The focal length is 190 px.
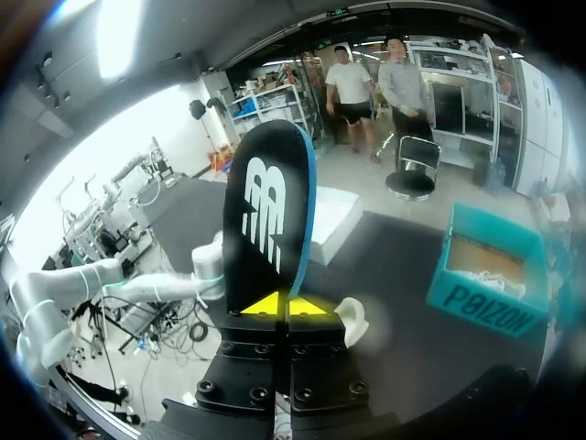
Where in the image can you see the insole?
(266, 221)

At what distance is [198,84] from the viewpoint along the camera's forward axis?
142.41 inches

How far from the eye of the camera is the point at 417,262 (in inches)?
19.74

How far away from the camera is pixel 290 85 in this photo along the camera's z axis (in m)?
2.77

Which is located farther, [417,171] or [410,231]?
[417,171]

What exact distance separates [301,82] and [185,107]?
2.88 meters

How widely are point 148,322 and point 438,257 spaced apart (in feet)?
7.46

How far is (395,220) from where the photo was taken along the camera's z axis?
2.191 feet

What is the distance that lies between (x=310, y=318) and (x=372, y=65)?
553.5 cm

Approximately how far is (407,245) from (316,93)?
338.8 cm

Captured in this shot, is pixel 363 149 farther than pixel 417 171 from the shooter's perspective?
Yes

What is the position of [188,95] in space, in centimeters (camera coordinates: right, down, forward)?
(-243.5, -310.8, 356.0)

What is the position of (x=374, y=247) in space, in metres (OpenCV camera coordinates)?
(0.299, 0.088, 0.609)

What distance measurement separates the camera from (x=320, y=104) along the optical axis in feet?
10.22

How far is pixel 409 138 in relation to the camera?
111.7 centimetres

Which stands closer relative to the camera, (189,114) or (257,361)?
(257,361)

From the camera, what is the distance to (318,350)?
6.7 cm

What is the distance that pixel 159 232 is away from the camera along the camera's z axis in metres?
1.23
